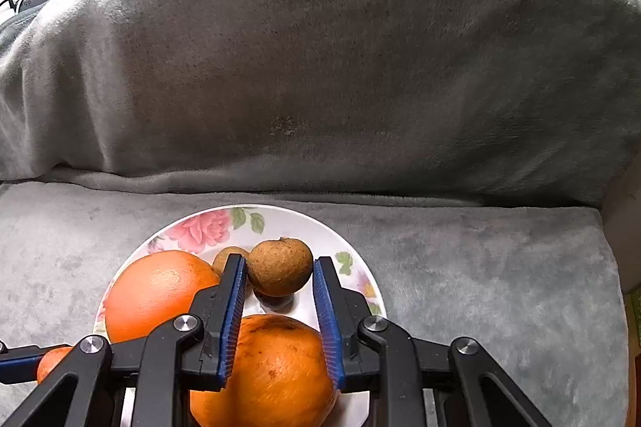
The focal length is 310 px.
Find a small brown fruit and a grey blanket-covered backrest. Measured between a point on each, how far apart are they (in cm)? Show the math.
Small brown fruit: pixel (280, 273), depth ≈ 11.6 cm
Grey blanket-covered backrest: pixel (324, 69), depth ≈ 17.2 cm
Difference across the image ≈ 10.6 cm
Depth difference = 17.2 - 11.6 = 5.6 cm
Distance = √(difference across the image² + depth difference²) = √(10.6² + 5.6²) = 12.0 cm
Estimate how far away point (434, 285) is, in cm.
17.3
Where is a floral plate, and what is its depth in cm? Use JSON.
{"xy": [349, 254], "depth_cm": 17.1}
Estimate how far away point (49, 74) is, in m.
0.212
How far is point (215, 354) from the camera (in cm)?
6.9
